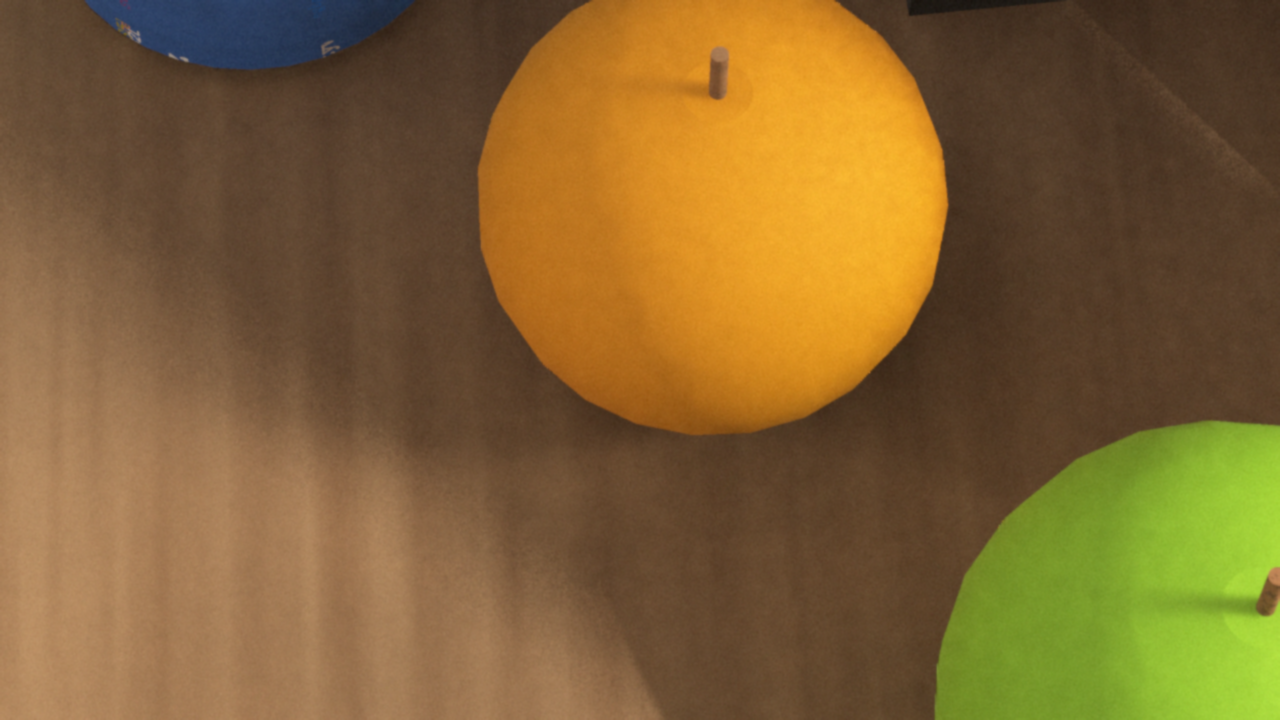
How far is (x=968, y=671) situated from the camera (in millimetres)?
513

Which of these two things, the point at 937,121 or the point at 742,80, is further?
the point at 937,121

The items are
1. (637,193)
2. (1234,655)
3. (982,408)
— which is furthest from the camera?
(982,408)

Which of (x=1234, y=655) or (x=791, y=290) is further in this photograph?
(x=791, y=290)

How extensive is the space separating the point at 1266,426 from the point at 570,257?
0.321ft

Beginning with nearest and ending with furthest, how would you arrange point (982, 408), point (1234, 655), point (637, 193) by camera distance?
point (1234, 655) → point (637, 193) → point (982, 408)

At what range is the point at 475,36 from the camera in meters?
0.614

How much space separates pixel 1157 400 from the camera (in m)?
0.587

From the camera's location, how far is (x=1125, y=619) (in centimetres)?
49.6

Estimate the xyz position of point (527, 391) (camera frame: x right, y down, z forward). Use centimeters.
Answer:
(-1.7, 0.5, 58.7)

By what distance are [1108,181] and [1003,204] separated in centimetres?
1.7

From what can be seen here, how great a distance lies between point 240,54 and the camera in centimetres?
60.1

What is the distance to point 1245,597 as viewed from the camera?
1.624ft

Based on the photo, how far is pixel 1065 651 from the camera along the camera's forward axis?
1.637ft

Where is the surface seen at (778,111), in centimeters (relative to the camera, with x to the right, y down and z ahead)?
(1.9, -3.4, 53.7)

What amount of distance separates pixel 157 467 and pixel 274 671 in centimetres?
3.8

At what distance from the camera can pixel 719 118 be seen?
53.6cm

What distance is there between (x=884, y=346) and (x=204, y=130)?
11.9 centimetres

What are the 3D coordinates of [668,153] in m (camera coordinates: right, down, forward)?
(0.004, -0.028, 0.535)

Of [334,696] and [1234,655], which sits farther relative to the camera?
[334,696]

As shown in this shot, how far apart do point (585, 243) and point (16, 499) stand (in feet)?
0.330

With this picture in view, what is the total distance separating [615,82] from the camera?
0.541m

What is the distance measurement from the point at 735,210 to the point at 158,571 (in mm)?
106
